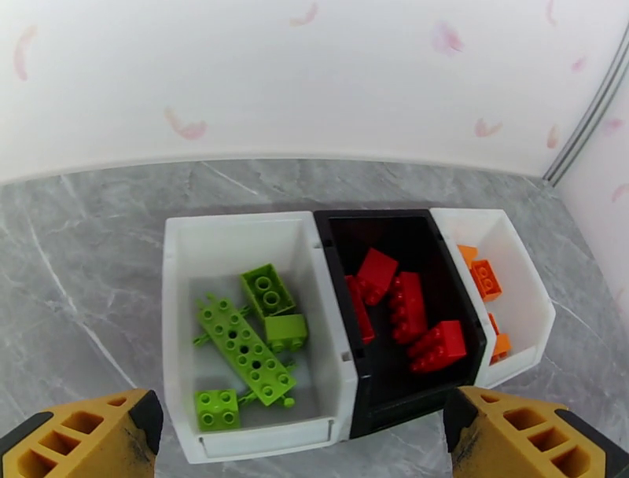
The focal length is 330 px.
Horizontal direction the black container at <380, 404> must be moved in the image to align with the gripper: left.
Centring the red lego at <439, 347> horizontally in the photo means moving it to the left.
